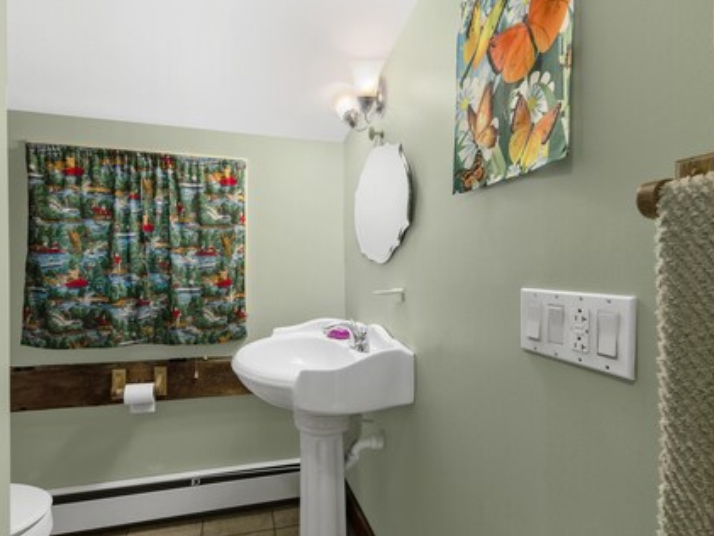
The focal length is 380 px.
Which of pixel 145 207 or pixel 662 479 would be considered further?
pixel 145 207

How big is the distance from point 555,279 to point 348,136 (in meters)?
1.59

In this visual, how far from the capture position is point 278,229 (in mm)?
2054

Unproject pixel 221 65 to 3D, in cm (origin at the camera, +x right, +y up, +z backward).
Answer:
(-54, 80, -152)

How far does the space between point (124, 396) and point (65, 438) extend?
0.37 meters

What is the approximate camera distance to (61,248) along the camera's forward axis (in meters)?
1.72

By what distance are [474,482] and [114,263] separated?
177 centimetres

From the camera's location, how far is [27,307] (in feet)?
5.52

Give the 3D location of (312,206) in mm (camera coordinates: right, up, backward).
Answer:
(-250, 335, -2106)

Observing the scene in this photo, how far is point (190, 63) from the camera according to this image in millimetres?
1502

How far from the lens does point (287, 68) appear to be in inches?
61.1

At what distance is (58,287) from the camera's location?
171 centimetres

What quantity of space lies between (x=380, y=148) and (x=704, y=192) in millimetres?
1194

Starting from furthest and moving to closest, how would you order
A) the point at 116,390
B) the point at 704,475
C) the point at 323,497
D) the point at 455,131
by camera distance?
1. the point at 116,390
2. the point at 323,497
3. the point at 455,131
4. the point at 704,475

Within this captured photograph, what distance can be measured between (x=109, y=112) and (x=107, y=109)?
3 cm

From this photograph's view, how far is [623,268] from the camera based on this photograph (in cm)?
56

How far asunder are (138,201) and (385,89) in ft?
4.17

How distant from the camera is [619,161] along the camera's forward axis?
0.57 m

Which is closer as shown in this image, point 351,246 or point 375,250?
point 375,250

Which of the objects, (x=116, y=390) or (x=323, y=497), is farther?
(x=116, y=390)

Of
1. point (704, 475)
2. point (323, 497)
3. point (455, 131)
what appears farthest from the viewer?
point (323, 497)

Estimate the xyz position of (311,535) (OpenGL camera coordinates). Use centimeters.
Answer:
(-17, -98, -138)

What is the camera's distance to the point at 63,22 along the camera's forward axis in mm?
1267
